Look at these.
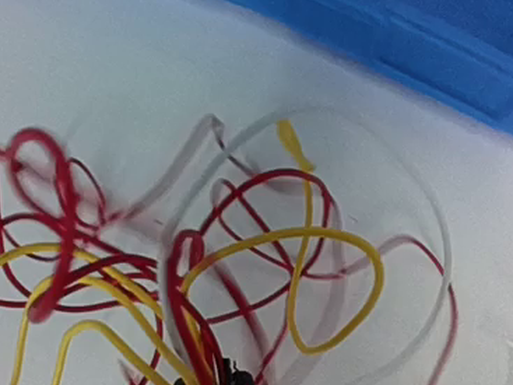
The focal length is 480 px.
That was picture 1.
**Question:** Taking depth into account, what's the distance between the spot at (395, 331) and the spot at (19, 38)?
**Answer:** Approx. 0.237 metres.

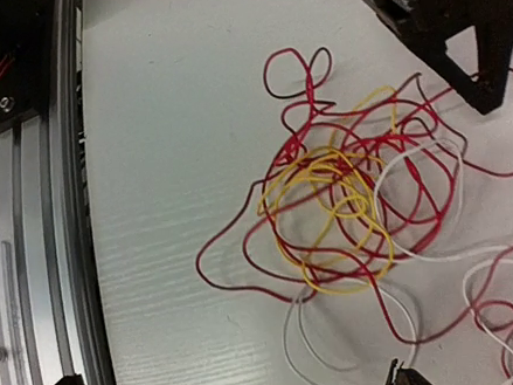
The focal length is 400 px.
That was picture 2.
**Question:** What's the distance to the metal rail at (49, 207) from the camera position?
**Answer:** Approx. 0.260 metres.

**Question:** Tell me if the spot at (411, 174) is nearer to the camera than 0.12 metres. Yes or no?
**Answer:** No.

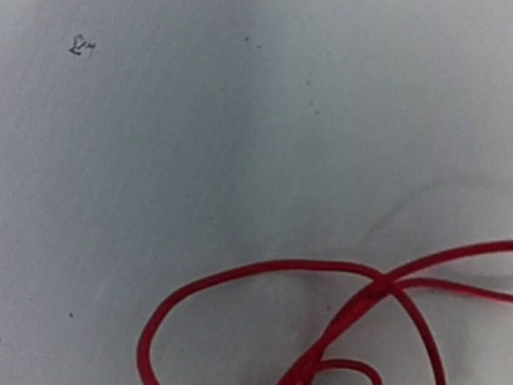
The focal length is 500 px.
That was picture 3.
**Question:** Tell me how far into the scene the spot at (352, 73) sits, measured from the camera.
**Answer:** Approx. 0.095 metres.

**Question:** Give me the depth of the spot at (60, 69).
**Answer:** Approx. 0.089 metres.

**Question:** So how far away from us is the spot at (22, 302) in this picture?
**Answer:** Approx. 0.089 metres.

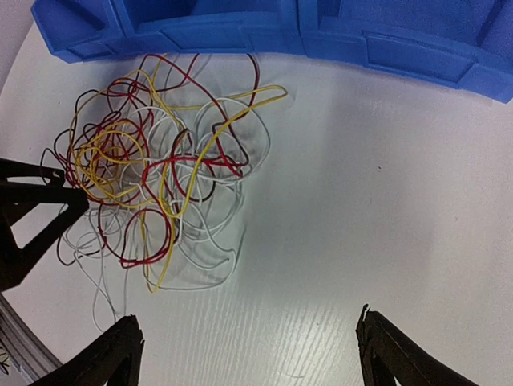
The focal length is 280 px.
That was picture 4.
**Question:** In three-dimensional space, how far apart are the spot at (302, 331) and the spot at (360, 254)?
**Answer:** Approx. 0.068 metres.

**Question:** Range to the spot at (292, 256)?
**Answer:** Approx. 0.187 metres.

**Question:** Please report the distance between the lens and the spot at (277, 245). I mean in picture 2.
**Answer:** Approx. 0.233 metres.

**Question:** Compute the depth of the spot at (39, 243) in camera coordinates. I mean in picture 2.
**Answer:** Approx. 0.253 metres.

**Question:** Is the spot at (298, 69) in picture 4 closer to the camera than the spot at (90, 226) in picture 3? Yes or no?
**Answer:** No.

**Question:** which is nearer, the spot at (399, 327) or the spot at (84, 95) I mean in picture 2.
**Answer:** The spot at (399, 327).

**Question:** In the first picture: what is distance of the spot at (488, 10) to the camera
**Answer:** Approx. 0.262 metres.

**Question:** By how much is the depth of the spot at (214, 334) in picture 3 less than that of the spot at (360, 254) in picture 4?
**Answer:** 0.079 metres.

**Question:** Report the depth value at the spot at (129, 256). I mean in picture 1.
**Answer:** Approx. 0.197 metres.

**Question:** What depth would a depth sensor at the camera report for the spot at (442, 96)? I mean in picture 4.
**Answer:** Approx. 0.165 metres.

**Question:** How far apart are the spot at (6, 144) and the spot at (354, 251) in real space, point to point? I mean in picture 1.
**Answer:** Approx. 0.169 metres.

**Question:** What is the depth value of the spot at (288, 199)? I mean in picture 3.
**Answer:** Approx. 0.095 metres.

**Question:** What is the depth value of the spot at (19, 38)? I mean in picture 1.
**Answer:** Approx. 0.227 metres.

